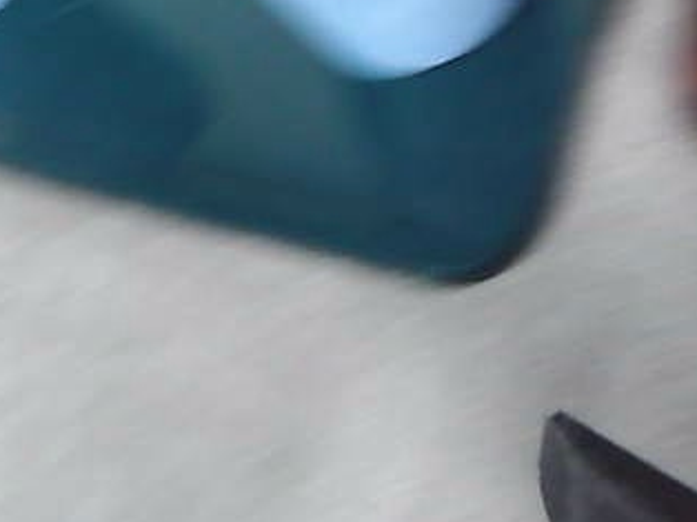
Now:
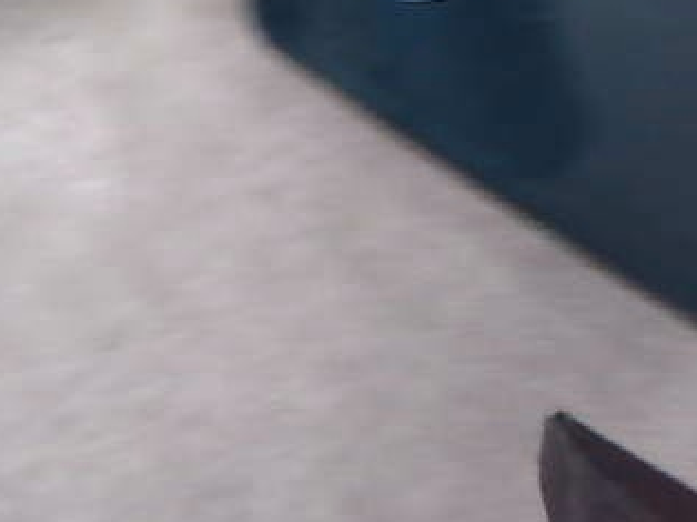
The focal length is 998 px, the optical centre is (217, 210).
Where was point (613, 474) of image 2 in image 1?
on the gripper
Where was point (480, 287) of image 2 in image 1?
[89, 281]
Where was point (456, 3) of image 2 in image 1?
out of view
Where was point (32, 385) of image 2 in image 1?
out of view
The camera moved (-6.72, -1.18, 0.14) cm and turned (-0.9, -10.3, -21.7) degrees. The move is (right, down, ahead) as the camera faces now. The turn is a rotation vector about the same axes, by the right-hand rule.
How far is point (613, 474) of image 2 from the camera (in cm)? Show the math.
Match in image 1: it moves with the camera, so can't triangulate
Depth ≈ 10.4 cm
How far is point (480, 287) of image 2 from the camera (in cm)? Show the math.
Match in image 1: (89, 281)
Lens distortion: small
Corrected for the turn = (89, 281) rotated by (0.9, 10.3, 21.7) degrees = (251, 247)
Shift in x = 251 − 480 = -229 px
Pixels from centre = 251 − 217 = 34 px
Depth = (focal length × move right − pixels from centre × move ahead) / shift = (998 × (-6.72) − 34 × 0.14) / (-229) = (-6706.56 − 4.76) / (-229) = -6711.32 / (-229) = 29.3 cm
